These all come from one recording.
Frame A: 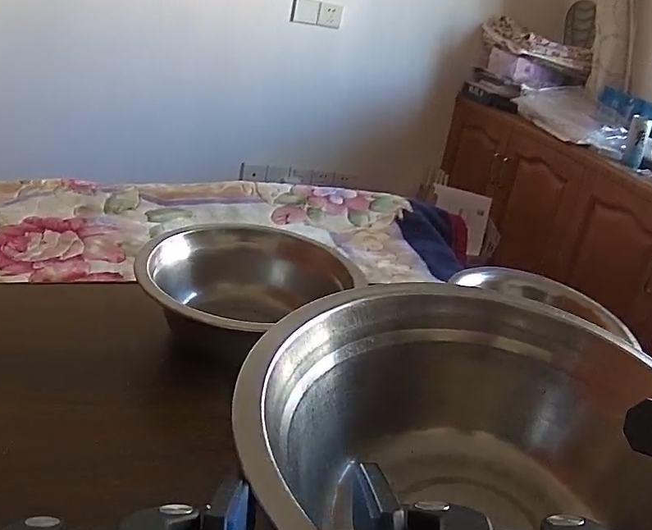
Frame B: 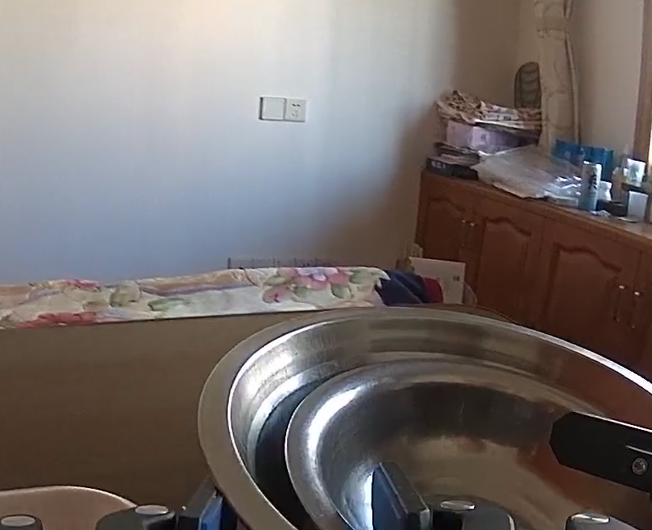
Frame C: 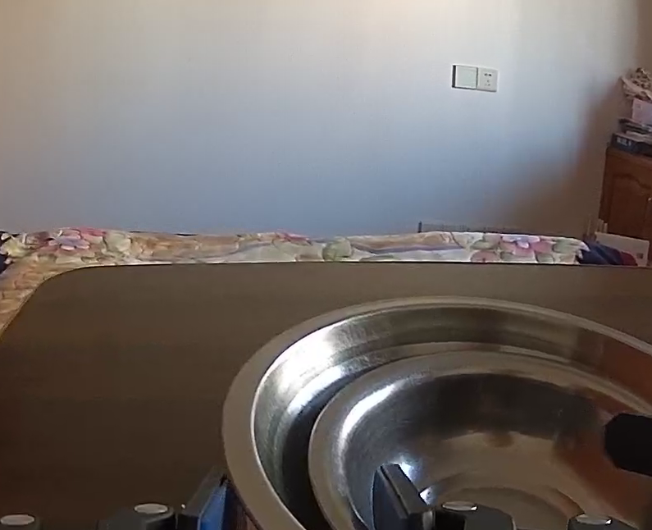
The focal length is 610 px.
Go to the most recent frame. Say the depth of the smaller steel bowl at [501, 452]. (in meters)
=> 0.21 metres
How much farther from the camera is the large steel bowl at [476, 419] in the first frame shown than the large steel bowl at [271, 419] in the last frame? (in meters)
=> 0.06 metres
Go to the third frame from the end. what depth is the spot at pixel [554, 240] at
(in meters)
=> 1.70 metres
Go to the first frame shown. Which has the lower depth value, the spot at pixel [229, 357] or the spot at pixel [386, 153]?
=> The spot at pixel [229, 357]
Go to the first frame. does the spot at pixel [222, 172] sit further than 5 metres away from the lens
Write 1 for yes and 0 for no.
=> 0
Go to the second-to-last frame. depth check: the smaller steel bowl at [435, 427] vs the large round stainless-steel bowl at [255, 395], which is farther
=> The smaller steel bowl
